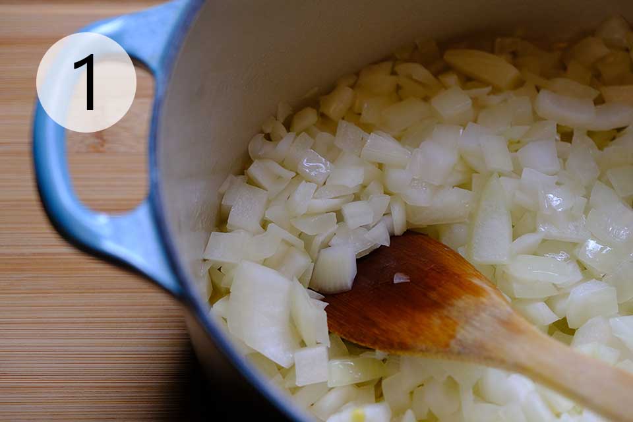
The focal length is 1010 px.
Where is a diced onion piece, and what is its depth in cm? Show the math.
Location: (258, 307)
Edges: (245, 261), (281, 365)
Span in pixels = √((281 - 245)² + (365 - 261)²) = 110 px
Actual span ≈ 4.3 cm
Depth = focal length × actual span / span in pixels = 1010 × 4.3 / 110 = 39.5 cm
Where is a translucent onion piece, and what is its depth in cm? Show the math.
Location: (484, 67)
Edges: (444, 53), (519, 80)
Span in pixels = √((519 - 444)² + (80 - 53)²) = 80 px
Actual span ≈ 3.8 cm
Depth = focal length × actual span / span in pixels = 1010 × 3.8 / 80 = 48.0 cm
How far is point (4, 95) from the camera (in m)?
0.465
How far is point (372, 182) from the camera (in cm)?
44.2
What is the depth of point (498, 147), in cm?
44.7
